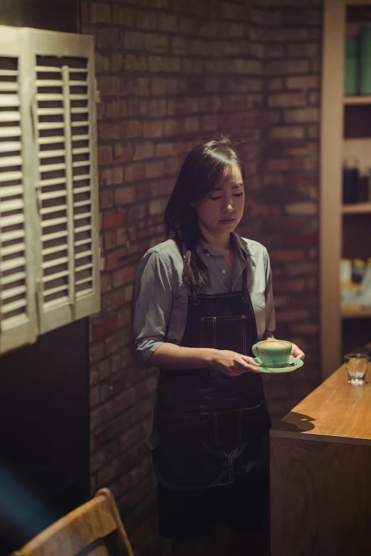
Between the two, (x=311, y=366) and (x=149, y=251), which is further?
(x=311, y=366)

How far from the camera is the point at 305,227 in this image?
4262mm

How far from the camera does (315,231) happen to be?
14.0 feet

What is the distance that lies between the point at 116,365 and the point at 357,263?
5.85 feet

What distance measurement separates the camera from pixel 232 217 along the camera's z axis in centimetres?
252

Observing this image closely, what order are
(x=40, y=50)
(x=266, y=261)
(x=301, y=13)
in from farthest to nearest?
(x=301, y=13), (x=266, y=261), (x=40, y=50)

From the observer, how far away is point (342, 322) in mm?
4602

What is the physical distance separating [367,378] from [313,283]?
1.35 metres

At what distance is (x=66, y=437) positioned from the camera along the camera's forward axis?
2752mm

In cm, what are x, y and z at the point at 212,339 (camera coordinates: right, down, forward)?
(8, 19, 253)

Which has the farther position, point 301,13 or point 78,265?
point 301,13

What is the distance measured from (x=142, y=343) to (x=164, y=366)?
0.10 m

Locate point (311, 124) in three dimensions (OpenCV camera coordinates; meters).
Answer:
(0.64, -0.78, 4.16)

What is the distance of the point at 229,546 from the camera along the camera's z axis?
2621 millimetres

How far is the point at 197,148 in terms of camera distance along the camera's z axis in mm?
2516

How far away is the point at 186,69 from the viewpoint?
3.57 m

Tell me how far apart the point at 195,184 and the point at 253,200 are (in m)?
1.69

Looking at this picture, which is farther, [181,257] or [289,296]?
[289,296]

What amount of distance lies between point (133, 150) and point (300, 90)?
134 centimetres

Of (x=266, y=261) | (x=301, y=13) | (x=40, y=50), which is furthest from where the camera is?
(x=301, y=13)

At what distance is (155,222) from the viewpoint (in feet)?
11.1

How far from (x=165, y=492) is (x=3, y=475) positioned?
525mm

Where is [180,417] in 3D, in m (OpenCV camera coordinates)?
(-0.01, 0.43, 2.53)
